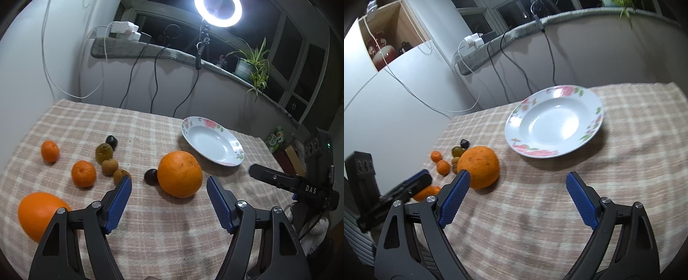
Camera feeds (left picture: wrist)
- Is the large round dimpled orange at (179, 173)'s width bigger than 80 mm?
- No
